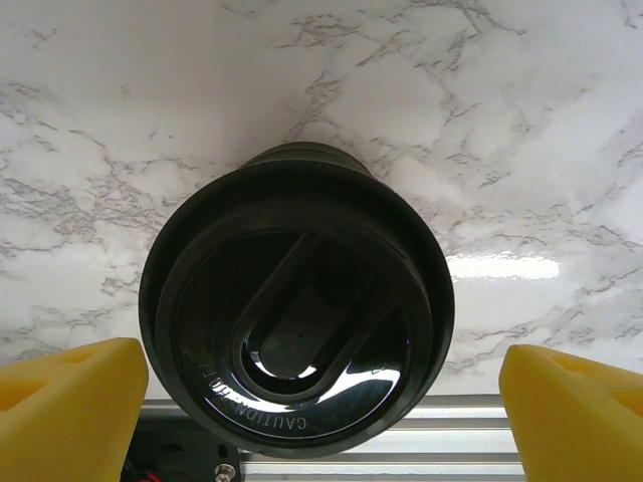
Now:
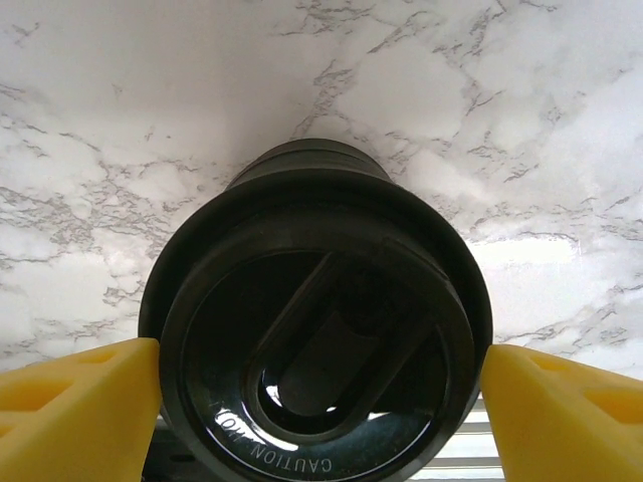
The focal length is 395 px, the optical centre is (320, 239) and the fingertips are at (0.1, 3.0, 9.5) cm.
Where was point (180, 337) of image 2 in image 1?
[174, 304]
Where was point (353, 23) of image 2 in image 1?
[342, 39]
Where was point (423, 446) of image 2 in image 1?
[387, 407]
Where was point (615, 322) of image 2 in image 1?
[582, 322]
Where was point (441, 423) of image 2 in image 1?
[403, 387]
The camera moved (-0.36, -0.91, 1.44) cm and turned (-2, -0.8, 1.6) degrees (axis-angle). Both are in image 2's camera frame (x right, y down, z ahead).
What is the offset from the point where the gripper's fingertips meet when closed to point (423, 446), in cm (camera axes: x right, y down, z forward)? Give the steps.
Same point in image 1: (387, 407)
Lens distortion: small
With the camera's turn undone = (387, 407) rotated by (2, 0.8, -1.6) degrees = (396, 389)
Disparity in y = 389 − 446 = -57 px
Pixels from centre = 389 − 239 = 150 px
Depth = (focal length × move down − pixels from centre × move ahead) / disparity = (395 × (-0.91) − 150 × 1.44) / (-57) = (-359.45 − 216) / (-57) = -575.45 / (-57) = 10.1 cm
Right of the camera = (x − centre x) × depth / focal length = (423 − 320) × 10.1 / 395 = 2.6 cm
Down from the camera = (y − centre y) × depth / focal length = (446 − 239) × 10.1 / 395 = 5.3 cm
From the fingertips = (right, down, depth) − fingertips = (2.6, 5.3, 10.1) − (0.1, 3.0, 9.5) = (2.5, 2.3, 0.6) cm
Between the fingers? no
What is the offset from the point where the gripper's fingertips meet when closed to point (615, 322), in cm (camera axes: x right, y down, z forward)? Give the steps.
Same point in image 1: (582, 322)
Lens distortion: small
With the camera's turn undone = (582, 322) rotated by (2, 0.8, -1.6) degrees = (590, 301)
Disparity in x = 590 − 615 = -25 px
Pixels from centre = 590 − 320 = 270 px
Depth = (focal length × move right − pixels from centre × move ahead) / disparity = (395 × (-0.36) − 270 × 1.44) / (-25) = (-142.2 − 388.8) / (-25) = -531 / (-25) = 21.2 cm
Right of the camera ≈ 16.1 cm
Down from the camera ≈ 4.6 cm
From the fingertips = (right, down, depth) − fingertips = (16.1, 4.6, 21.2) − (0.1, 3.0, 9.5) = (16.0, 1.6, 11.7) cm
Between the fingers? no
